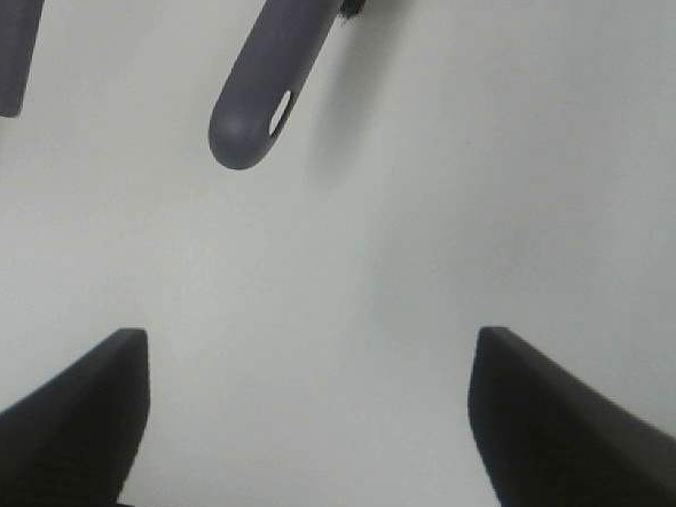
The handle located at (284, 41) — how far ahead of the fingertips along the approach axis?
146 mm
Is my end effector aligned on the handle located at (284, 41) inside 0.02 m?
nope
